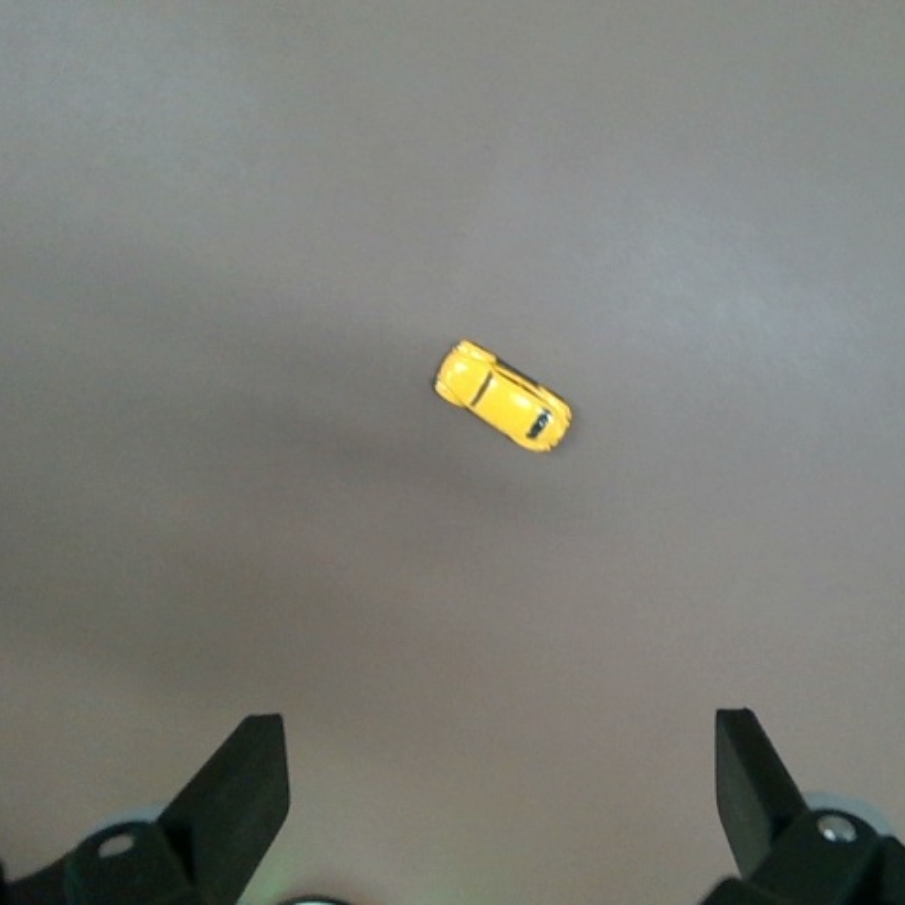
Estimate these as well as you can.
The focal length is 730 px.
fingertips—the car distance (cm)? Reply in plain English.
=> Straight-line range from the fingertips to the car: 38.3 centimeters.
